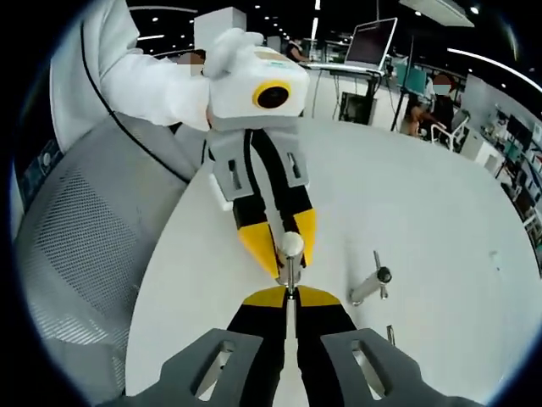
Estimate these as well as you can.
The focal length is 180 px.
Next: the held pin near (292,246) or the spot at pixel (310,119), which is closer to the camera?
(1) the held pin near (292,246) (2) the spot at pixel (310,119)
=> 1
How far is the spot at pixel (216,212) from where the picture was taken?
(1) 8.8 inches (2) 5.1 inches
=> 1
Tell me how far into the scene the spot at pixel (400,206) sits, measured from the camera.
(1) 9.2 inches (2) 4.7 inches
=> 1
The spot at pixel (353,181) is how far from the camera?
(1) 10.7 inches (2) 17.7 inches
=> 1
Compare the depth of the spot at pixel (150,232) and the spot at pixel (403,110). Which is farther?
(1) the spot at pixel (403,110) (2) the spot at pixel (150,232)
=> 1
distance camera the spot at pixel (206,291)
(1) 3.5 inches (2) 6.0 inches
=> 2
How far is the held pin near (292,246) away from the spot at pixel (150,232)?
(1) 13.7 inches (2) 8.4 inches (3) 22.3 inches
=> 2
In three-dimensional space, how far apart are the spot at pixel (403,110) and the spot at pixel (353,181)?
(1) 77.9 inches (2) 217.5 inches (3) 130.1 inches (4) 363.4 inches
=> 1
